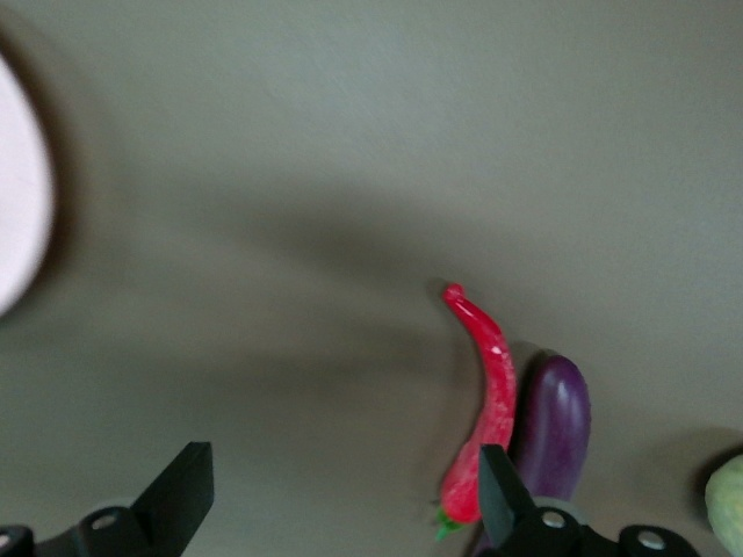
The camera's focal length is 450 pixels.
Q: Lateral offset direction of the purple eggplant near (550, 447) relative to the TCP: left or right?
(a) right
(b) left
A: a
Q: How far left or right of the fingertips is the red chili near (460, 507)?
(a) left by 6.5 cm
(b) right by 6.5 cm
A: b
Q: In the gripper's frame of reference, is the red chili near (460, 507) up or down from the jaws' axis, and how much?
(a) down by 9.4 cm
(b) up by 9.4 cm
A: a
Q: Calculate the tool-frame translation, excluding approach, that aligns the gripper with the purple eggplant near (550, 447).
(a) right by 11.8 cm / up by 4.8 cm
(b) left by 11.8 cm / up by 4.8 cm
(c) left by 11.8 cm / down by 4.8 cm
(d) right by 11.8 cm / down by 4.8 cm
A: d
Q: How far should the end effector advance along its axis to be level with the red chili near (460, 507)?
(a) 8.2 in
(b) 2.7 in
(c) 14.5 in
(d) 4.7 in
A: d
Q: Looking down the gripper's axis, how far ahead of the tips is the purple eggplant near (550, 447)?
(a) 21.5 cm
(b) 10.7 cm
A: b
